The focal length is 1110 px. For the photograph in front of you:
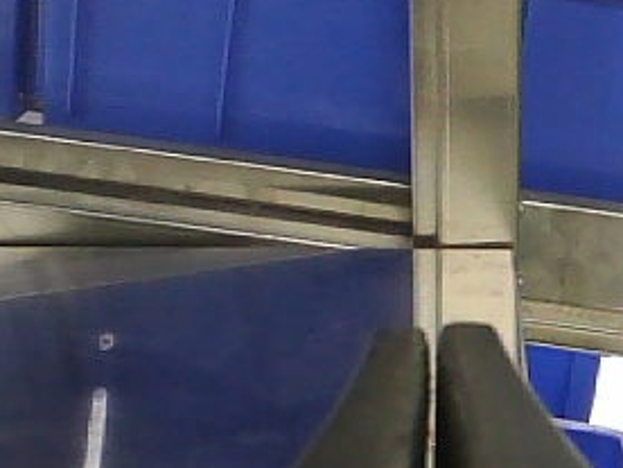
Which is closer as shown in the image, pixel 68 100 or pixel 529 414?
pixel 529 414

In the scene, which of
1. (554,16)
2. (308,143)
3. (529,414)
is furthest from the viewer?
(308,143)

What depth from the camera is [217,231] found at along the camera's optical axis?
684 mm

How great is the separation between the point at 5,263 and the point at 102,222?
60mm

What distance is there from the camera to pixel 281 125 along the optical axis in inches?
29.43

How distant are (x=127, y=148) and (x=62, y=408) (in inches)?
9.57

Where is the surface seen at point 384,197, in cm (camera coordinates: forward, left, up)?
(70.7, -4.6, 2.3)

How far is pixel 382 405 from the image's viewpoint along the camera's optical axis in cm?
10.3

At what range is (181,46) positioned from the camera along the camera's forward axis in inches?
28.99

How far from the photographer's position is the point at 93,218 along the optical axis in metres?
0.69

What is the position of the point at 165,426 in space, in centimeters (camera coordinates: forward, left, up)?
(49.2, 6.0, -8.0)

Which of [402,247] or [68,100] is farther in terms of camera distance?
[68,100]

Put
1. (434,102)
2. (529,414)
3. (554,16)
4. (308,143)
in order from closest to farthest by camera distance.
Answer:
(529,414) < (434,102) < (554,16) < (308,143)

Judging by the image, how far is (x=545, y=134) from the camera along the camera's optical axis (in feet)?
2.39

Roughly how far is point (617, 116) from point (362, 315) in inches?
9.94

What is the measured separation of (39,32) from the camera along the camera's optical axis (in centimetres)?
76.9

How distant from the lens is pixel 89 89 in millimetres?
756

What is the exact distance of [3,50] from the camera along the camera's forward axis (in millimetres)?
797

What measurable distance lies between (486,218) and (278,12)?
19.4cm

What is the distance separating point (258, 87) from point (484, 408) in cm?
65.0

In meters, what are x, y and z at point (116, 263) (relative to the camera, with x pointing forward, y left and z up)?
(0.661, 0.111, -0.016)

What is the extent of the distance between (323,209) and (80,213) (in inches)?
5.82

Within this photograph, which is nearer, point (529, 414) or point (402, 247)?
point (529, 414)
